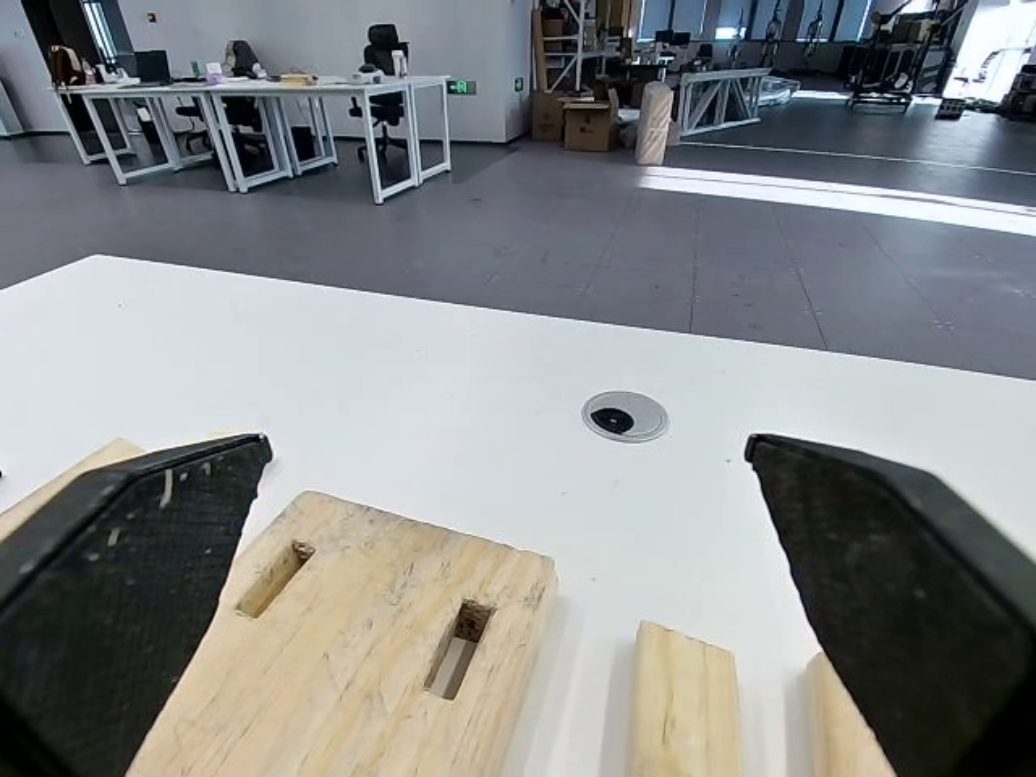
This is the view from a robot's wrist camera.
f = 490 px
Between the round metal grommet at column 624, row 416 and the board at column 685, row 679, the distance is 186mm.
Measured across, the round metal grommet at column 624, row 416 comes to 57mm.
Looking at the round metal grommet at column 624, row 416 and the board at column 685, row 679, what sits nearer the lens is the board.
